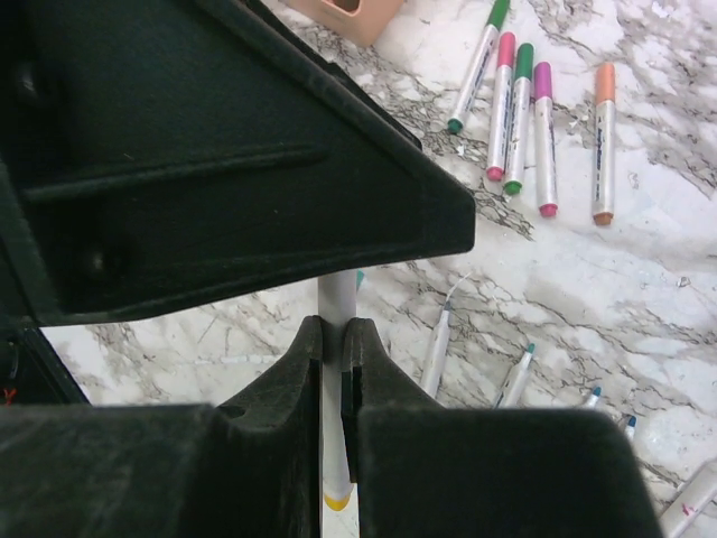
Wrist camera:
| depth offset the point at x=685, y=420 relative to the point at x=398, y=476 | 254 millimeters |
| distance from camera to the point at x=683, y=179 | 309 millimeters |
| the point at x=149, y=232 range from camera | 86 millimeters |
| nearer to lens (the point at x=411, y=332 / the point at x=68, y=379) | the point at x=411, y=332 |
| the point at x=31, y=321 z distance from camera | 76 millimeters |
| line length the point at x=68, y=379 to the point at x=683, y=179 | 558 millimeters |
